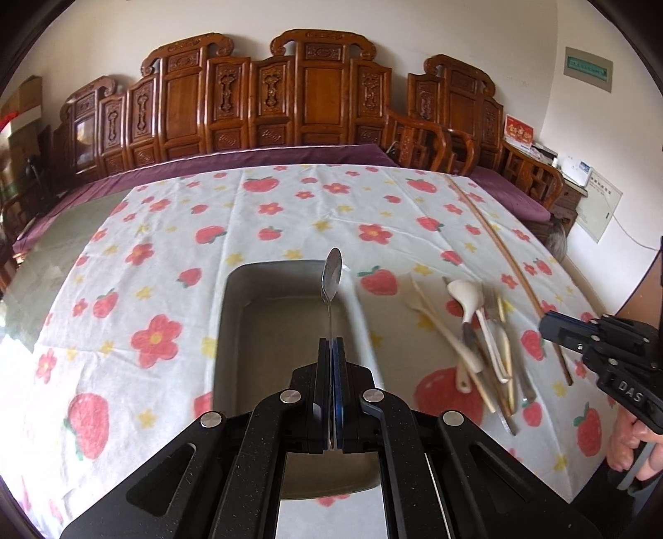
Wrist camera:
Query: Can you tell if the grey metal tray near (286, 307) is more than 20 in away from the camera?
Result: No
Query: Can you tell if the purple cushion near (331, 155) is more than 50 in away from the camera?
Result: No
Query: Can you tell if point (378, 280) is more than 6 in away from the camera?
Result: Yes
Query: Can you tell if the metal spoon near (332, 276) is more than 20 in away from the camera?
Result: No
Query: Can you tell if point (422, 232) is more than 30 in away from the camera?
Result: No
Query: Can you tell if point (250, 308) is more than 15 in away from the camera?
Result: No
